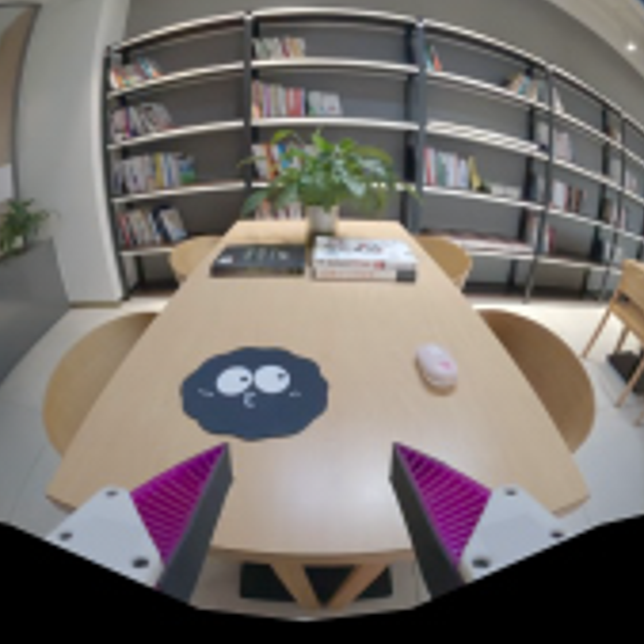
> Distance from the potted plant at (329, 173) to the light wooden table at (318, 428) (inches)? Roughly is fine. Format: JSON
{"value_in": 29}
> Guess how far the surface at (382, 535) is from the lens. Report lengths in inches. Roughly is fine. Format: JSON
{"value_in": 11}
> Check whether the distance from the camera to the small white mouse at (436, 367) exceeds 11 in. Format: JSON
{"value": true}
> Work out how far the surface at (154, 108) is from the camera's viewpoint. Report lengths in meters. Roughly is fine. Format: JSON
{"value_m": 1.79}
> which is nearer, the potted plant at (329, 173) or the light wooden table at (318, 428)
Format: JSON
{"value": "light wooden table"}
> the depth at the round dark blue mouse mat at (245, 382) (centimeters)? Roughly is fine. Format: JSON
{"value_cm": 49}
